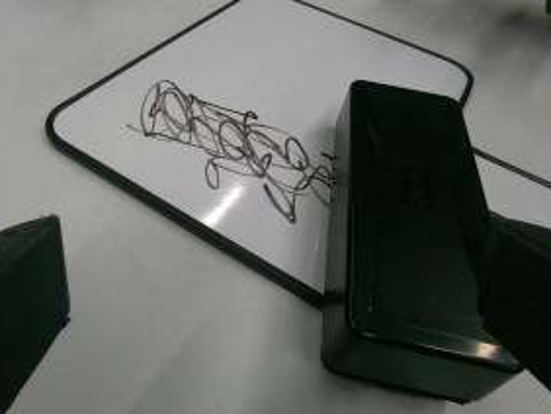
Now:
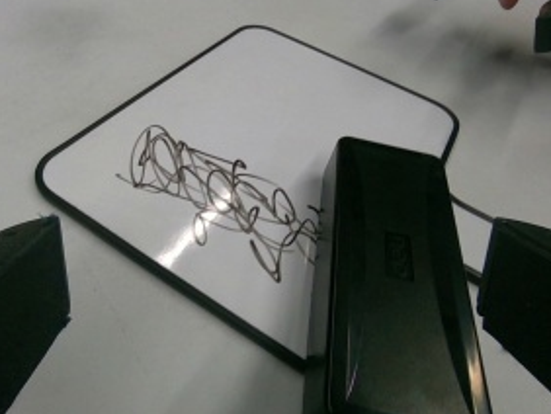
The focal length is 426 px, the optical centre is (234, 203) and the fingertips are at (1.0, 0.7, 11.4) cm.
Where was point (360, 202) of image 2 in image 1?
[376, 137]
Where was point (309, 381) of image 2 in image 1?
[328, 316]
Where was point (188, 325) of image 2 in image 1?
[203, 263]
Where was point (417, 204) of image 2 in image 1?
[434, 140]
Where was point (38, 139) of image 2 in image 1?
[48, 94]
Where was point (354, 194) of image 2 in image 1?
[370, 131]
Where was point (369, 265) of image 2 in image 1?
[387, 194]
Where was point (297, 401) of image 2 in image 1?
[317, 334]
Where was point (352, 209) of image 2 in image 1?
[368, 144]
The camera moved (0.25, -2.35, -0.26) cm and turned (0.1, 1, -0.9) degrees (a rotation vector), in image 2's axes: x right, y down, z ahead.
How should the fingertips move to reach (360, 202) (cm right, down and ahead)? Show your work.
Same point in image 1: (376, 137)
Lens distortion: small
Corrected for the turn = (376, 137) rotated by (-0.1, -1, 0.9) degrees = (369, 140)
Parallax in y = 140 − 202 = -62 px
Pixels from centre = 140 − 203 = -63 px
Depth = (focal length × move down − pixels from centre × move ahead) ÷ parallax = (426 × (-2.35) − (-63) × (-0.26)) ÷ (-62) = (-1001.1 − 16.38) ÷ (-62) = -1017.48 ÷ (-62) = 16.4 cm
Right of the camera = (x − centre x) × depth ÷ focal length = (360 − 234) × 16.4 ÷ 426 = 4.9 cm
Down from the camera = (y − centre y) × depth ÷ focal length = (202 − 203) × 16.4 ÷ 426 = 0.0 cm
From the fingertips = (right, down, depth) − fingertips = (4.9, 0.0, 16.4) − (1.0, 0.7, 11.4) = (3.9, -0.7, 5.0) cm
Between the fingers? no
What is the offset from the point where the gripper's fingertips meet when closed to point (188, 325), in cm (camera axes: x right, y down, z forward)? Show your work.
Same point in image 1: (203, 263)
Lens distortion: small
Corrected for the turn = (203, 263) rotated by (-0.1, -1, 0.9) degrees = (195, 263)
Parallax in y = 263 − 325 = -62 px
Pixels from centre = 263 − 203 = 60 px
Depth = (focal length × move down − pixels from centre × move ahead) ÷ parallax = (426 × (-2.35) − 60 × (-0.26)) ÷ (-62) = (-1001.1 − (-15.6)) ÷ (-62) = -985.5 ÷ (-62) = 15.9 cm
Right of the camera = (x − centre x) × depth ÷ focal length = (188 − 234) × 15.9 ÷ 426 = -1.7 cm
Down from the camera = (y − centre y) × depth ÷ focal length = (325 − 203) × 15.9 ÷ 426 = 4.6 cm
From the fingertips = (right, down, depth) − fingertips = (-1.7, 4.6, 15.9) − (1.0, 0.7, 11.4) = (-2.7, 3.9, 4.5) cm
Between the fingers? no
